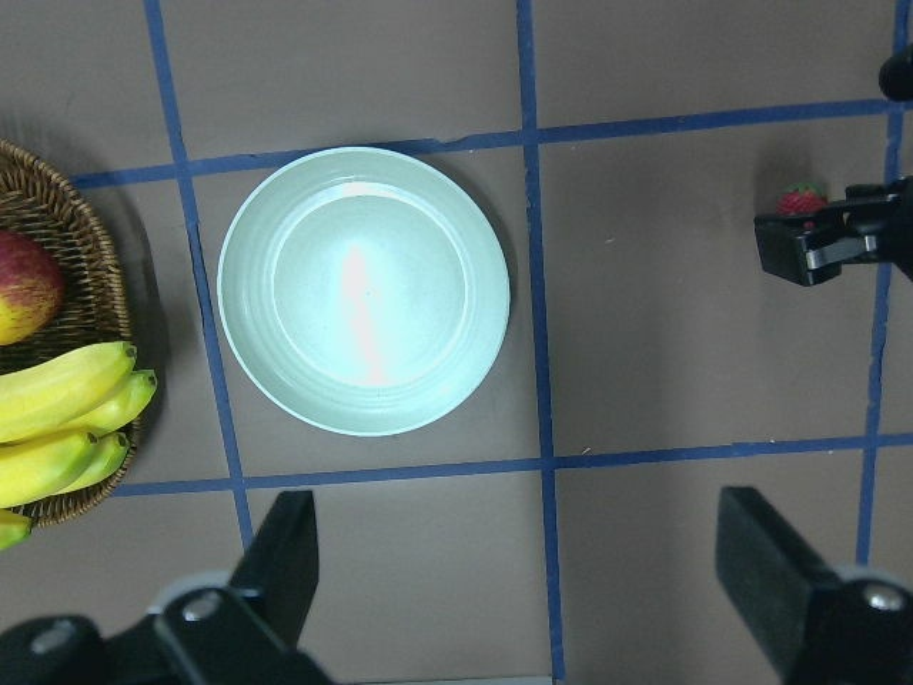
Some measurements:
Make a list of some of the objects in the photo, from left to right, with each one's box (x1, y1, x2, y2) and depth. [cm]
brown wicker basket: [0, 138, 140, 527]; 45.0 cm
yellow banana: [0, 341, 136, 442]; 39.5 cm
yellow banana: [0, 431, 97, 508]; 41.6 cm
yellow banana: [0, 509, 33, 549]; 46.2 cm
yellow banana: [56, 432, 130, 494]; 44.3 cm
yellow banana: [60, 370, 157, 435]; 42.5 cm
light green plate: [217, 147, 509, 435]; 46.5 cm

